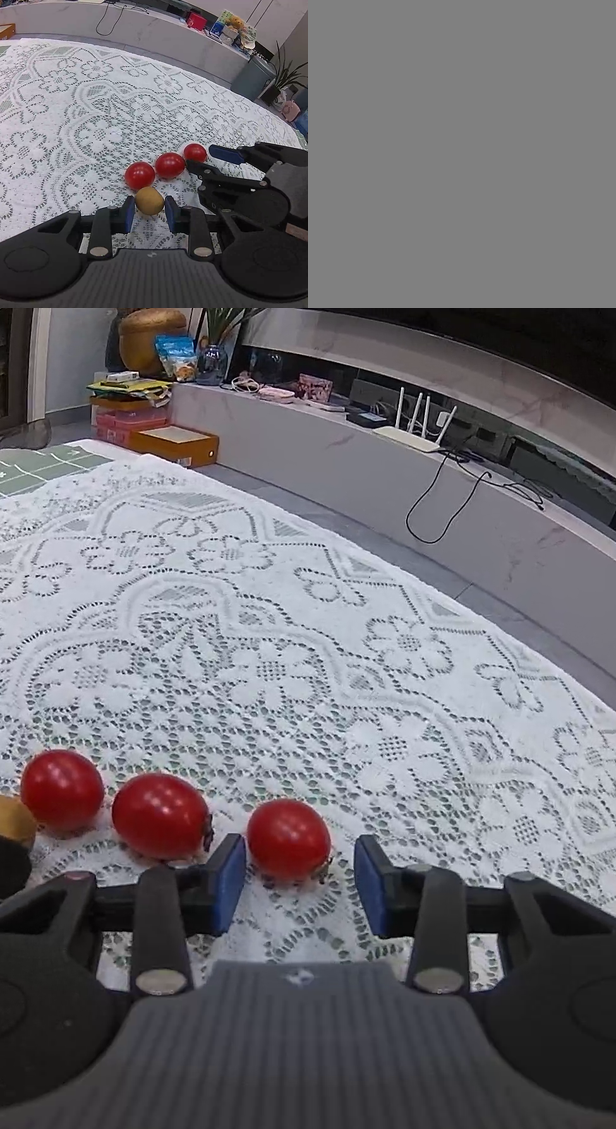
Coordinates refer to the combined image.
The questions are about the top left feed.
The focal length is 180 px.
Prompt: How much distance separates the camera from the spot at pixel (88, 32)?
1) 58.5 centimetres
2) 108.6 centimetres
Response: 2

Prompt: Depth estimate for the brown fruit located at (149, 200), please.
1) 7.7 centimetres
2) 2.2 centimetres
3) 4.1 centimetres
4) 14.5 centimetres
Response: 4

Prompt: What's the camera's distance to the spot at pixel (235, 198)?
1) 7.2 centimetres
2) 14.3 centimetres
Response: 2

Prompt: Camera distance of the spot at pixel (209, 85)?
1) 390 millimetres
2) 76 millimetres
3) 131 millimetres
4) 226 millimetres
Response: 1

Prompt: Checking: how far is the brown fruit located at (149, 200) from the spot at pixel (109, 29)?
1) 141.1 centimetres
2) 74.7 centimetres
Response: 1

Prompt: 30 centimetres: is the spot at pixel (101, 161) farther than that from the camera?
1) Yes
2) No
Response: 2

